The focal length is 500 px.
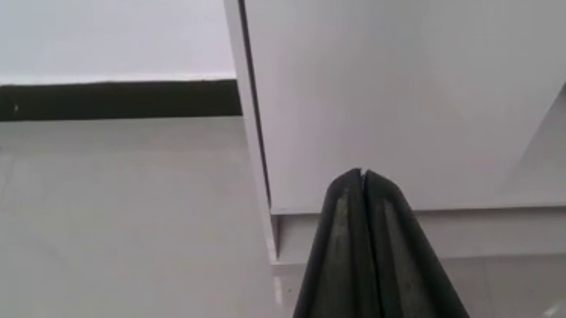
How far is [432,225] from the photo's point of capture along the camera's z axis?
63.2 centimetres

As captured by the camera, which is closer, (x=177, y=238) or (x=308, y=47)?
(x=308, y=47)

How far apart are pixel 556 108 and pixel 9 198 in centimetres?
72.3

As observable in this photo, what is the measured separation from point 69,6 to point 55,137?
0.212 metres

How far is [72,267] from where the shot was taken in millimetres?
648

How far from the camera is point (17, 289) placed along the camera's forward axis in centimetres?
63.3

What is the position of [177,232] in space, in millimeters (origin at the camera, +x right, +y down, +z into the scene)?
(-140, 99, 671)

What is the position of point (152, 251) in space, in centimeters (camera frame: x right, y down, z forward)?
(-16.9, 12.2, 65.5)

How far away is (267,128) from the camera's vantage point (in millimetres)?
420

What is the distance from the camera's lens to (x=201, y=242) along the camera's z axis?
660 mm

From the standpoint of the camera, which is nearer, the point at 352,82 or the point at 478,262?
the point at 352,82

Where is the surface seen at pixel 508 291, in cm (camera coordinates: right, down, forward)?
(28.8, 16.8, 59.9)

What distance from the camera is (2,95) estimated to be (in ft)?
2.463

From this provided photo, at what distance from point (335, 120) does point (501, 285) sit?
359 millimetres

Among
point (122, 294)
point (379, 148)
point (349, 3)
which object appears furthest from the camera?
point (122, 294)

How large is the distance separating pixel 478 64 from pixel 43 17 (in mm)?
541

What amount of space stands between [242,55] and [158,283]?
1.239 ft

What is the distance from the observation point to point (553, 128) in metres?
0.559

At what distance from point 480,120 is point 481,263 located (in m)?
0.285

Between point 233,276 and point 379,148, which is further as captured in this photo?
point 233,276

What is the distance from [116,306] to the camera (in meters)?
0.613

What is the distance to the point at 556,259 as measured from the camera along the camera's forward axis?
0.622 m

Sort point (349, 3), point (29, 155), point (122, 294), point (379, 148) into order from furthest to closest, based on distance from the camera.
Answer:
point (29, 155)
point (122, 294)
point (379, 148)
point (349, 3)
